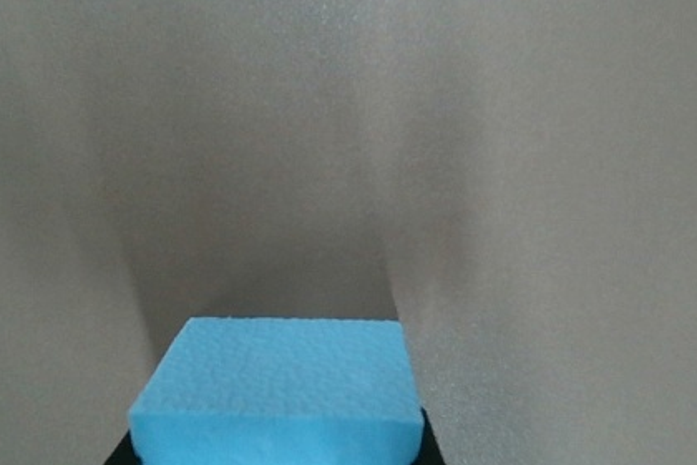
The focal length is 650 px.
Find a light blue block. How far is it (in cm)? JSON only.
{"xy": [276, 427], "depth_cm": 12.9}
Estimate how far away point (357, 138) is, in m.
0.175
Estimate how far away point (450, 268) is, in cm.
18.1
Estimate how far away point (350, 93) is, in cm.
17.3
